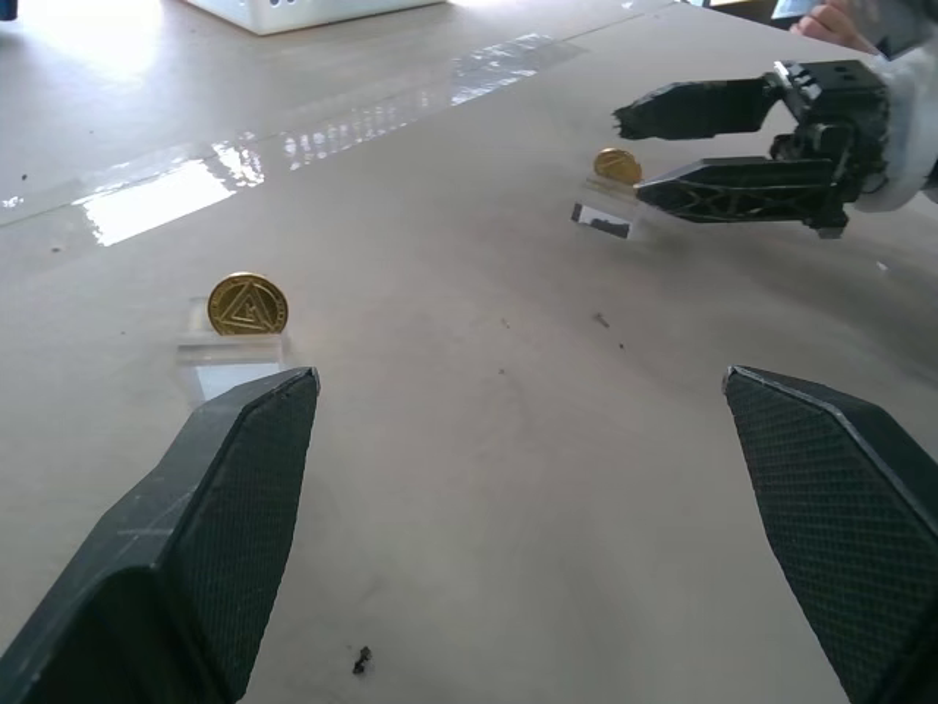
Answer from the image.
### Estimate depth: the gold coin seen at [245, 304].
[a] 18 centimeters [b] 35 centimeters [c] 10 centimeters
a

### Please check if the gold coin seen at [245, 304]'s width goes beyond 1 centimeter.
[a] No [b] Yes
b

